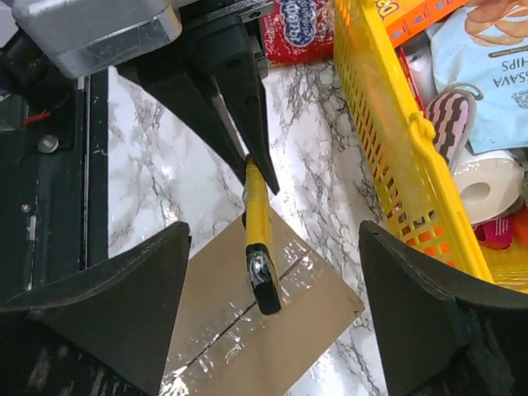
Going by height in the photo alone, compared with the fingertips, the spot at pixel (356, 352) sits lower.
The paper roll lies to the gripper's right.
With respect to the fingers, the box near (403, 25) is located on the right.
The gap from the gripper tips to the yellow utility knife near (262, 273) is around 0.7 in.
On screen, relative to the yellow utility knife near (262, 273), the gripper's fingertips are higher.
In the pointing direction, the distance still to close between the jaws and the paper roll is 6.7 in.
